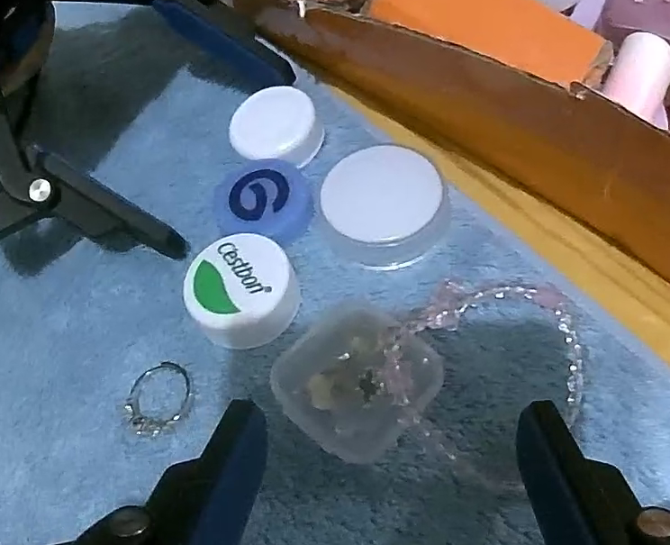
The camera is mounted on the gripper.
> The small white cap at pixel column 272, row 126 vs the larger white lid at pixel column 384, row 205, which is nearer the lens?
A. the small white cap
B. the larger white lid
B
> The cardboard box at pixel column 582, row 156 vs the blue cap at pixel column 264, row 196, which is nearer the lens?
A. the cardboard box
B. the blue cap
A
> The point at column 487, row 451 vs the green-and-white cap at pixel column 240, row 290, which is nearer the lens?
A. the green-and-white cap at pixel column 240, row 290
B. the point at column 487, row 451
B
